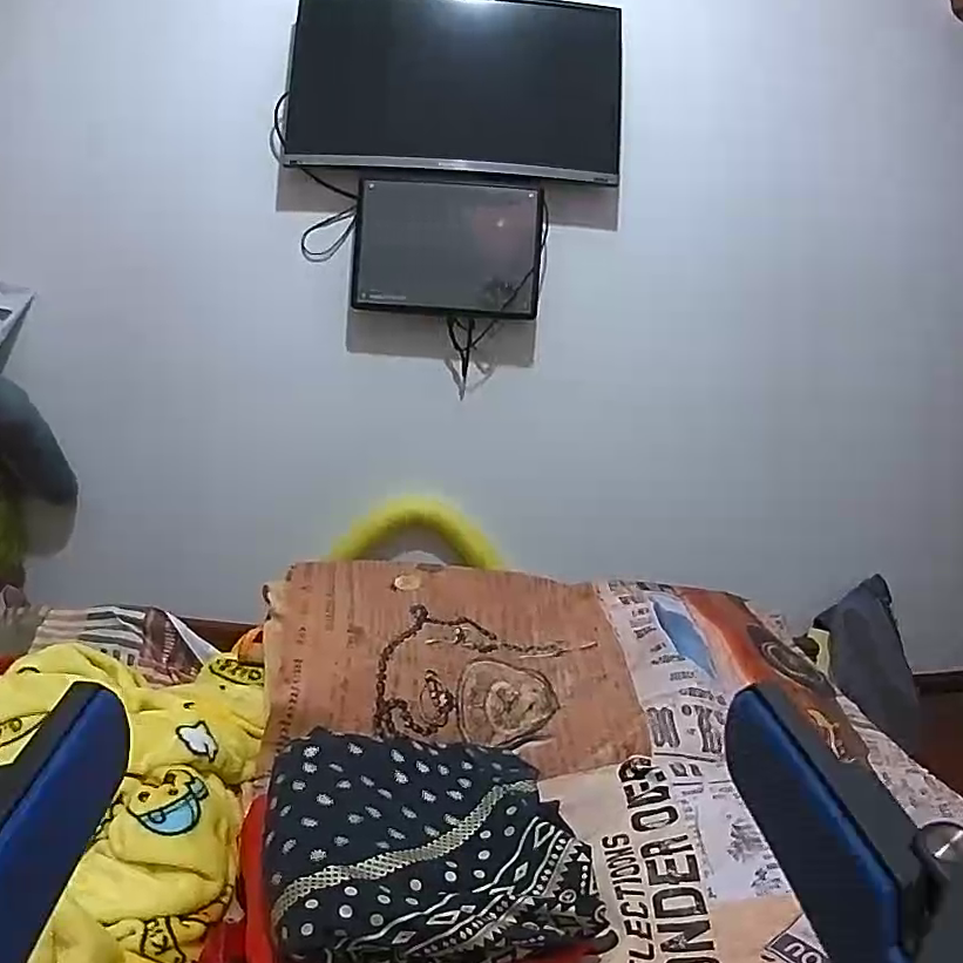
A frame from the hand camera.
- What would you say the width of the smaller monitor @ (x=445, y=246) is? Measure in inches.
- approx. 16 inches
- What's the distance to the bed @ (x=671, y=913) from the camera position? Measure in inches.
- approx. 17 inches
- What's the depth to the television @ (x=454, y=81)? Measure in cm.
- approx. 137 centimetres
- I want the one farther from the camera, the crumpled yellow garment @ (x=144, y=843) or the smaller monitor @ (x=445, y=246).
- the smaller monitor
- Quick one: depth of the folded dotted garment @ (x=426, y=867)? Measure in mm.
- approx. 413 millimetres
